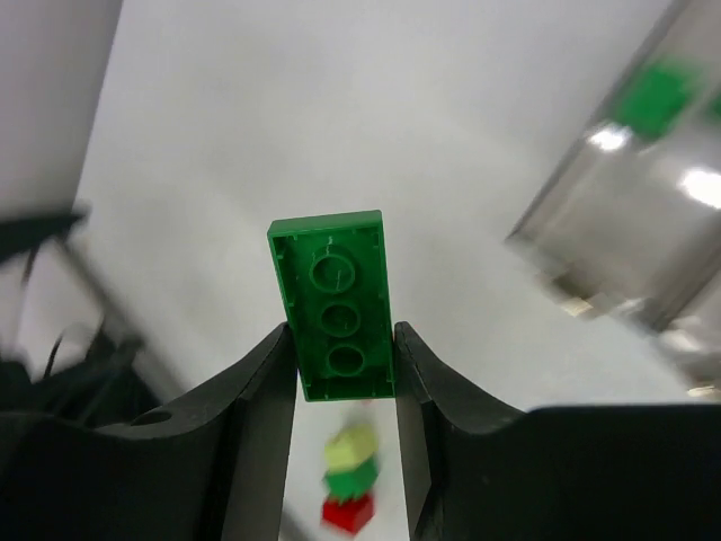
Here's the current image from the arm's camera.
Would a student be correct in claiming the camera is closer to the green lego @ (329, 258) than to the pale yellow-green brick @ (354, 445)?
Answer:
yes
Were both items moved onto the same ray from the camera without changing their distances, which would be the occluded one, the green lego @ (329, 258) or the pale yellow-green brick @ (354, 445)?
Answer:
the pale yellow-green brick
